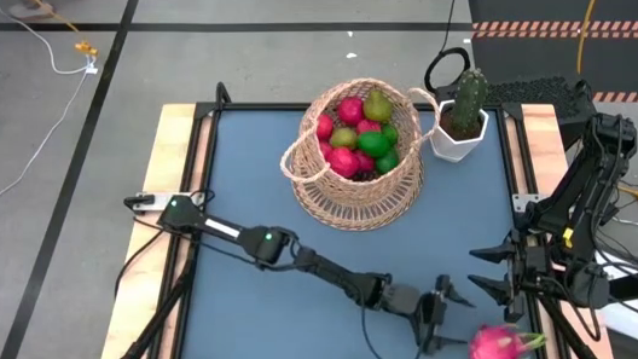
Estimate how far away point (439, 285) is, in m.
0.888
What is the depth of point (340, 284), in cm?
84.8
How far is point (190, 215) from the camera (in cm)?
90.2
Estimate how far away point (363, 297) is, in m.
0.867
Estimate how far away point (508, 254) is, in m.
0.761
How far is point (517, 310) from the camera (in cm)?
66.1
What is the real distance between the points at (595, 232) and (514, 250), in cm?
14.8
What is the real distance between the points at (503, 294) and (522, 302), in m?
0.042
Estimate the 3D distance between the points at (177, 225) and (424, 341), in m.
0.620
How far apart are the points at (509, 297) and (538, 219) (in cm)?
27.5
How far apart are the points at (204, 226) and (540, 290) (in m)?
0.715
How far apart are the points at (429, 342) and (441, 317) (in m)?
0.073
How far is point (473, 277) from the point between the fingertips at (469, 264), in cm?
3.2
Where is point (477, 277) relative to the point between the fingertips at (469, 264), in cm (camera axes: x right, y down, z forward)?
0.7, 1.8, -2.8
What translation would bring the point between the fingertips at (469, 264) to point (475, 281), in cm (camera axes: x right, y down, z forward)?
0.5, 2.6, -2.3
